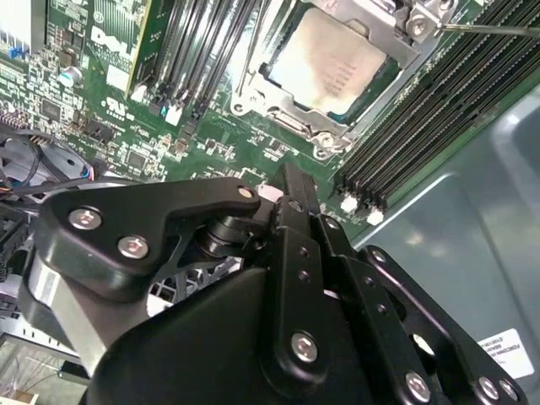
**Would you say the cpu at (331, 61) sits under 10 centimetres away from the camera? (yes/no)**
No

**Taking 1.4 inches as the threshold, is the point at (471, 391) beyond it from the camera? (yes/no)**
Yes

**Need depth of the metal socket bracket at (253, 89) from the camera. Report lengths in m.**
About 0.177 metres

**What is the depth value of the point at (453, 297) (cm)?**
About 15.3 centimetres

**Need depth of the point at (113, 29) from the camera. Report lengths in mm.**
About 171 millimetres

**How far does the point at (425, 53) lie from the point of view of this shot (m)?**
About 0.157 metres

